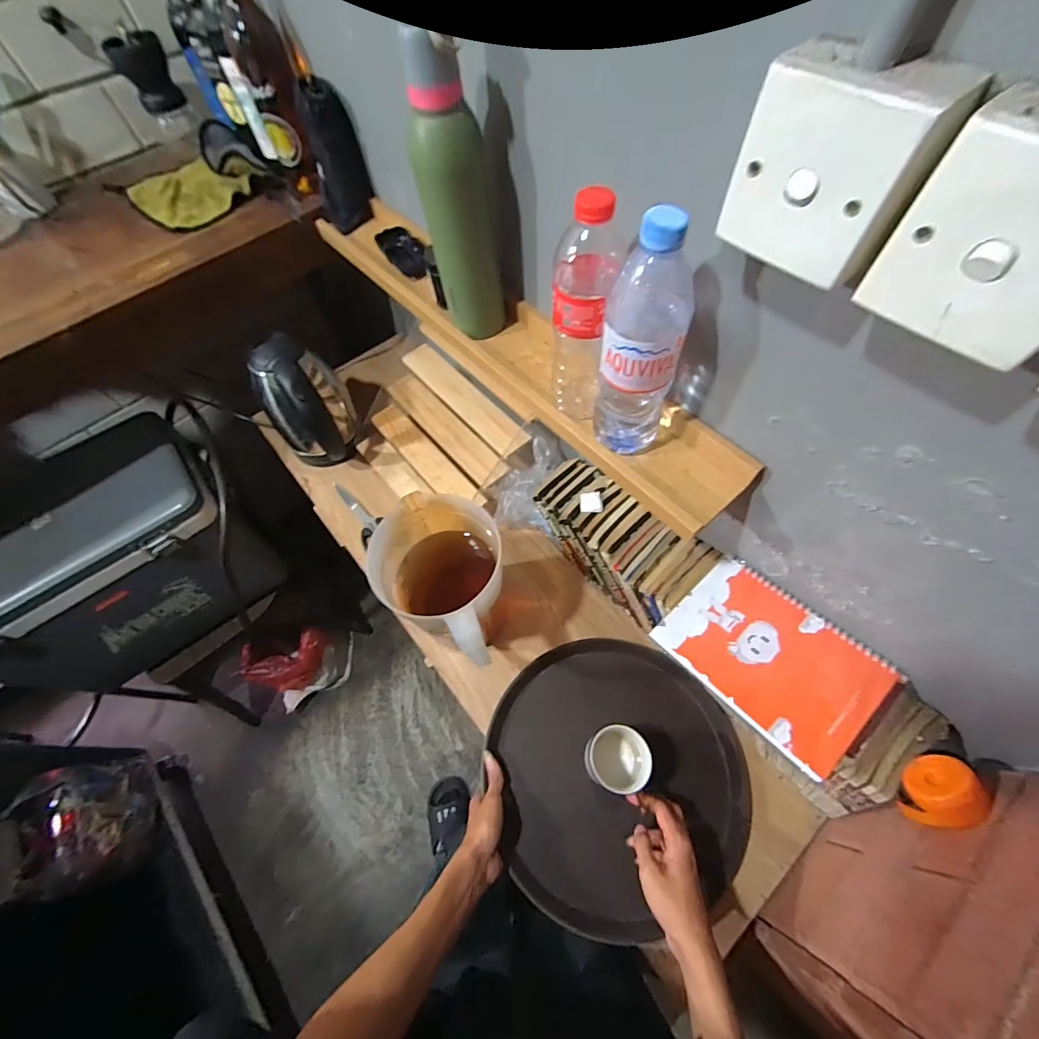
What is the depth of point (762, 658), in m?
0.496
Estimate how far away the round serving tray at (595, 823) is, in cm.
58.4
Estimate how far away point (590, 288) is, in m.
0.396
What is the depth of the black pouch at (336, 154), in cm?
67.8
